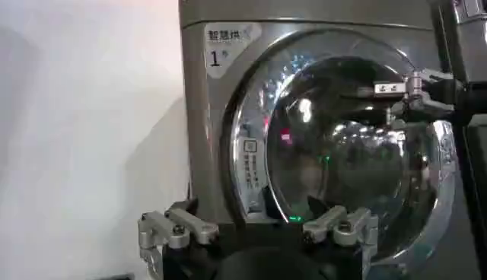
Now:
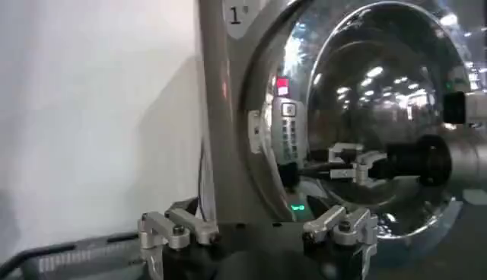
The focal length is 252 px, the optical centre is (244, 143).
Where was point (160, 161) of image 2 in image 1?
[148, 199]
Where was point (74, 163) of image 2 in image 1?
[59, 203]
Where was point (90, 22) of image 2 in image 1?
[86, 67]
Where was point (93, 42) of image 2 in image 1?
[88, 85]
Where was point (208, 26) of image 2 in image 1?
[190, 68]
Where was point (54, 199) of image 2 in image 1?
[34, 243]
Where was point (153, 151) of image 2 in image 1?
[141, 189]
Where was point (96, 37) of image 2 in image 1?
[90, 80]
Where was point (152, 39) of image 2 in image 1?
[144, 81]
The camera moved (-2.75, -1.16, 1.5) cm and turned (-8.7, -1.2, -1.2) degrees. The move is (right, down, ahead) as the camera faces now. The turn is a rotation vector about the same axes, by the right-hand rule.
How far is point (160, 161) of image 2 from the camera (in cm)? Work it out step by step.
Same point in image 1: (148, 199)
Lens distortion: small
Without the rotation = (148, 199) rotated by (8.7, 1.2, 1.2) degrees = (155, 158)
Disparity in x = 155 − 160 = -5 px, too small to triangulate
Depth by eye ≈ 112.4 cm
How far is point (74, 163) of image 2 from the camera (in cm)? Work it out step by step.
Same point in image 1: (59, 203)
Lens distortion: small
Without the rotation = (59, 203) rotated by (8.7, 1.2, 1.2) degrees = (70, 159)
Disparity in x = 70 − 74 = -4 px, too small to triangulate
Depth by eye ≈ 104.1 cm
